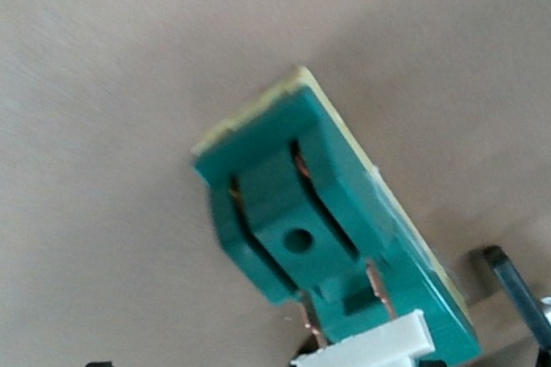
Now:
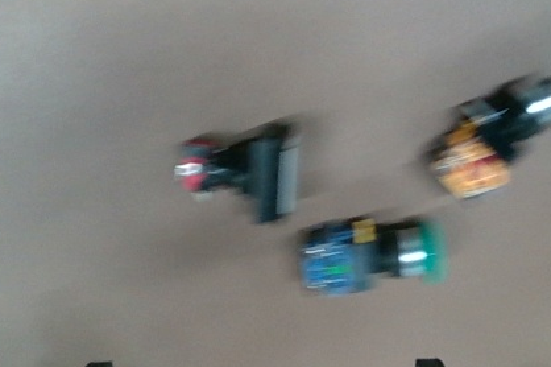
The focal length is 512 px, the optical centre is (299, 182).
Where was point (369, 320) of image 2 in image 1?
out of view
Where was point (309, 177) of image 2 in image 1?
out of view
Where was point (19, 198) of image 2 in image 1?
out of view
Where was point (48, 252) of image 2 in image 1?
out of view
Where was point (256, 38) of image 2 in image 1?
out of view
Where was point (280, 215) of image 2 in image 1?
out of view
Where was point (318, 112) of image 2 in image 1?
out of view
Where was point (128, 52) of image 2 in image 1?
out of view
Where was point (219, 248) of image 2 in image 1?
out of view
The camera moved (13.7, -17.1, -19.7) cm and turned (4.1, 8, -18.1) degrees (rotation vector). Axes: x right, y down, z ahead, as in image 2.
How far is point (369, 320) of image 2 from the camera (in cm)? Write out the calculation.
Same point in image 1: out of view, so can't triangulate
Depth by eye: about 34.7 cm
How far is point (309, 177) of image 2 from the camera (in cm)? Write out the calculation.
Same point in image 1: out of view, so can't triangulate
Depth by eye: about 30.5 cm
